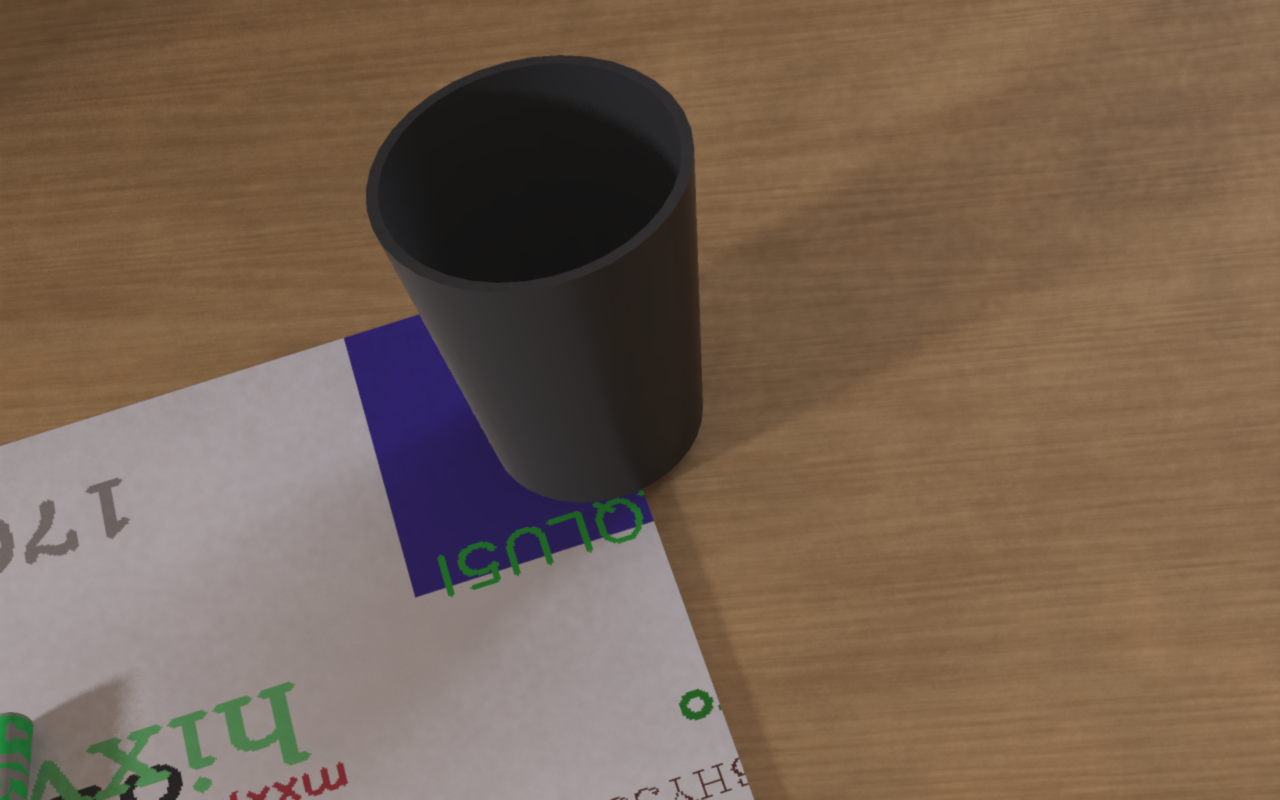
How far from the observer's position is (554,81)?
2.327ft

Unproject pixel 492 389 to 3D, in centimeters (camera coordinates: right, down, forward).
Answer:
(-3.6, -0.3, 69.7)

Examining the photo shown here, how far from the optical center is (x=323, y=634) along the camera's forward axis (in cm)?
71.9

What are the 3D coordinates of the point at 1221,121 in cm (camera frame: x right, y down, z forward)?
(16.1, -7.7, 78.8)

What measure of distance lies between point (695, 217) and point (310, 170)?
185mm

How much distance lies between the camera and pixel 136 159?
2.800 ft

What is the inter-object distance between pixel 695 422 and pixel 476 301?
0.10 meters

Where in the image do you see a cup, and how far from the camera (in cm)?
(544, 206), 73.5 cm

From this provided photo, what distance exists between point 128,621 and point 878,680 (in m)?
0.20

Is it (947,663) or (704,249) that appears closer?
(947,663)

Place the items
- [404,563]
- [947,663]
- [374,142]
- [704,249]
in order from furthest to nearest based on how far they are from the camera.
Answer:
[374,142]
[704,249]
[404,563]
[947,663]

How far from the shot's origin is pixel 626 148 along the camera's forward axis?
0.71 metres

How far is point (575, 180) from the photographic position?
729mm

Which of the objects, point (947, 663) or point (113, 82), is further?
point (113, 82)

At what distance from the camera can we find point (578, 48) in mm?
853

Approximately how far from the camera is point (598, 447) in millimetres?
712

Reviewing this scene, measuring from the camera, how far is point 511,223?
28.93 inches

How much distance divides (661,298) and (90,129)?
259 mm
